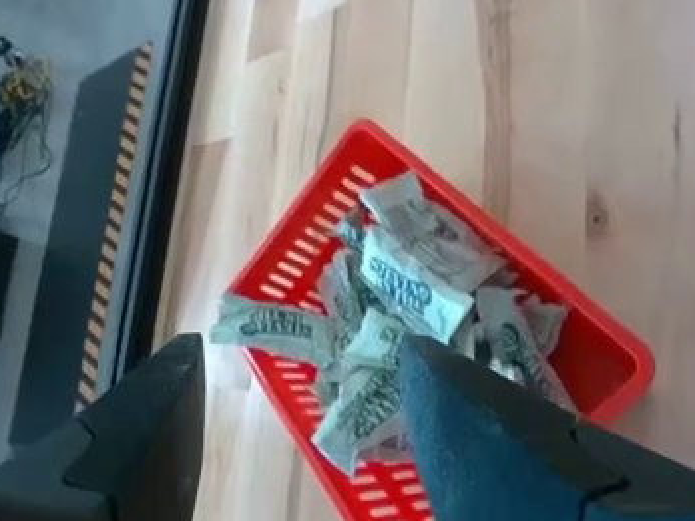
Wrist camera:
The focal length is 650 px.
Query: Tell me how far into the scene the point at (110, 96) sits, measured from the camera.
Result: 229.0 cm
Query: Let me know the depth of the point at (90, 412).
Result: 7.2 cm
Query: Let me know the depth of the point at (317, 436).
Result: 23.1 cm
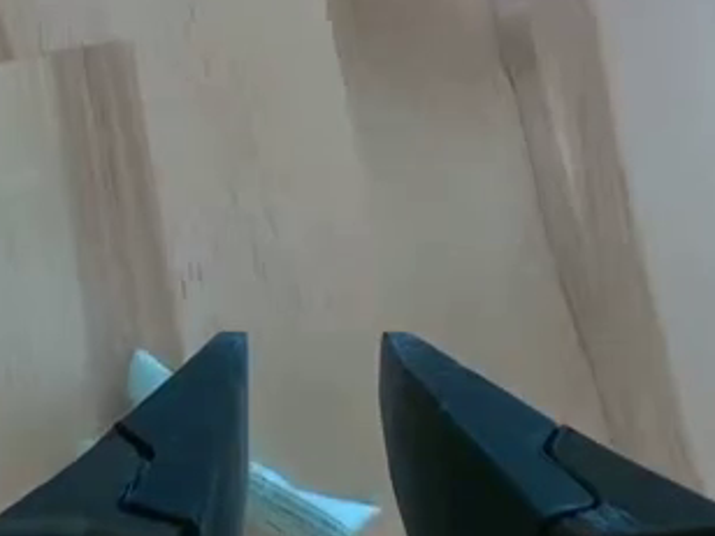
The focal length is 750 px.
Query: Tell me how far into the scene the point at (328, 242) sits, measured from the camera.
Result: 16.0 cm
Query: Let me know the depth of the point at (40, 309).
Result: 14.9 cm
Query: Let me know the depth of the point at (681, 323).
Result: 16.8 cm
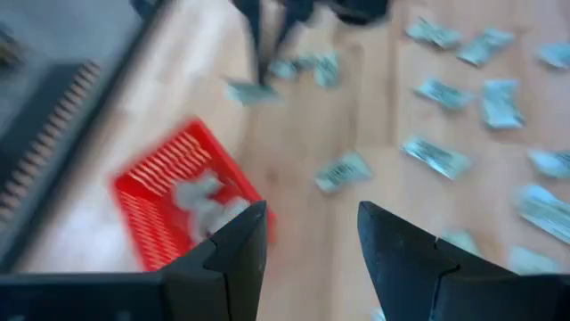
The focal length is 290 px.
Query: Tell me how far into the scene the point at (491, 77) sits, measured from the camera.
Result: 31.1 cm
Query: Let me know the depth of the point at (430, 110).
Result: 30.9 cm
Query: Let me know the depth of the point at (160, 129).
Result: 38.4 cm
